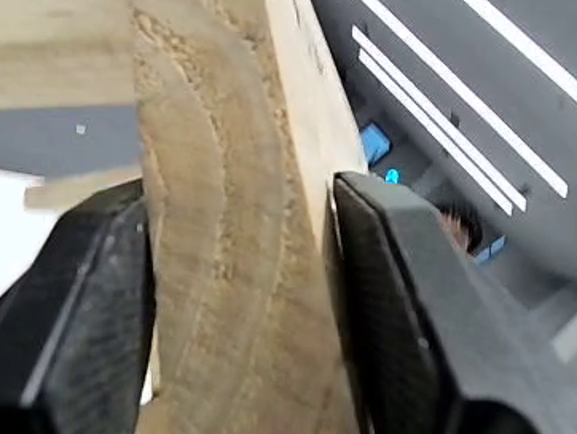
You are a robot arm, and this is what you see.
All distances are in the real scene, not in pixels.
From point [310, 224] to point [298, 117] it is 2.3cm.
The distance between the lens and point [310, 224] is 7.4cm.
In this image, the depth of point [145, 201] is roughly 7.9cm.
